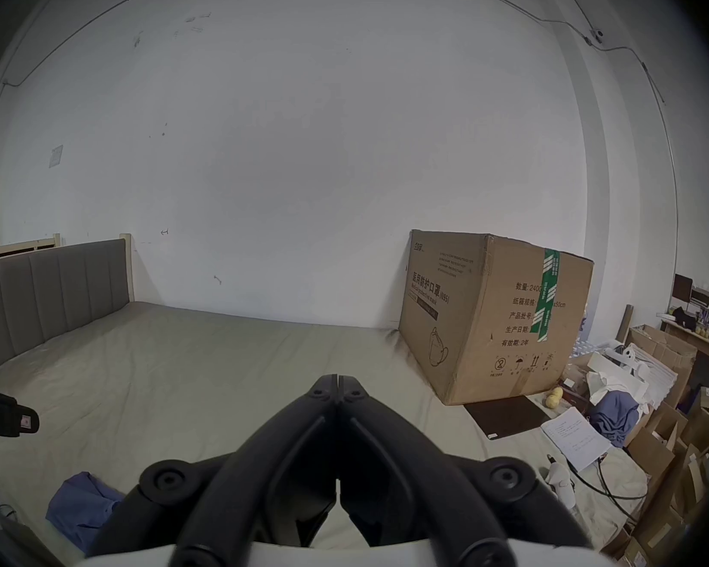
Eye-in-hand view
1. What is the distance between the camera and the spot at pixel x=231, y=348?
79.9 centimeters
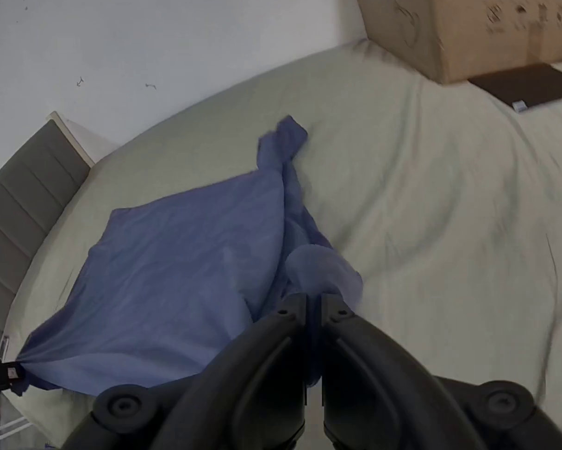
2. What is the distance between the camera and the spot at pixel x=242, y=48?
87.6 centimeters
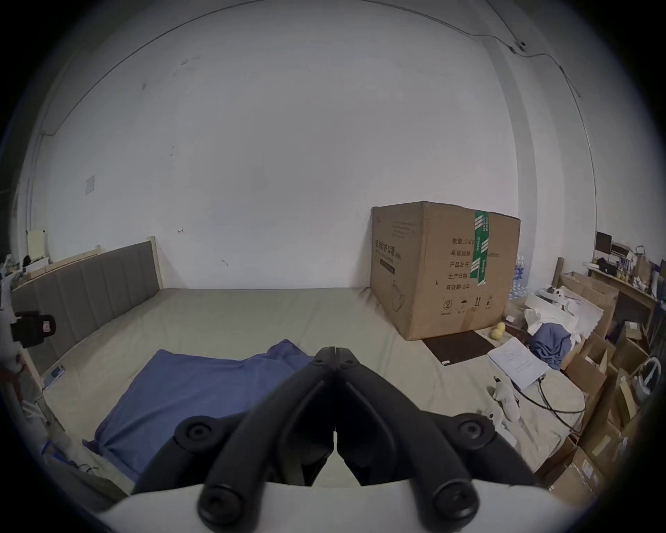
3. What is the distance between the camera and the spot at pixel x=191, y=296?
101.0 centimeters
